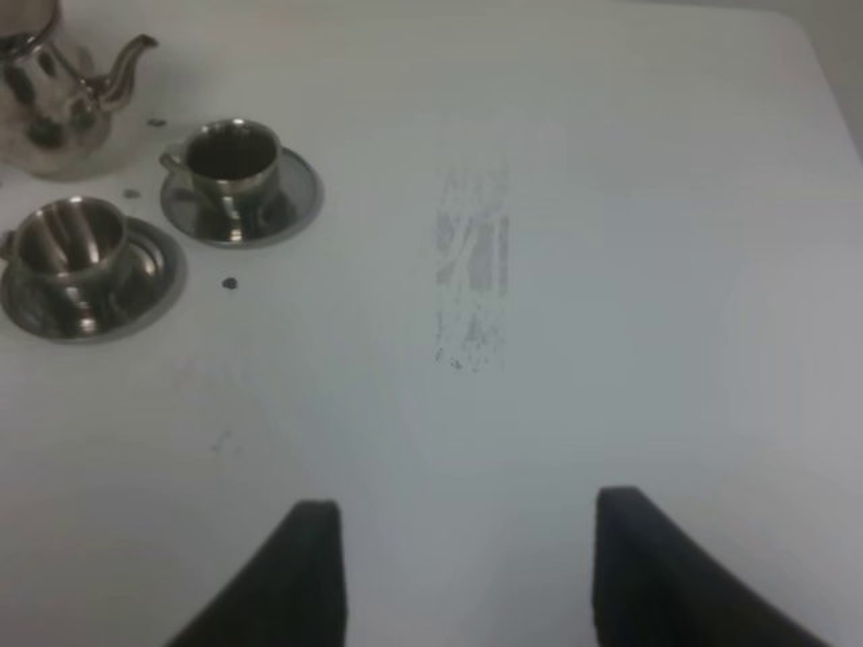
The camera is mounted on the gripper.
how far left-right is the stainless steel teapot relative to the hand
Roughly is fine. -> 8 inches to the left
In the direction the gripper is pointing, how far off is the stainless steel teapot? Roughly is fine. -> 15 inches
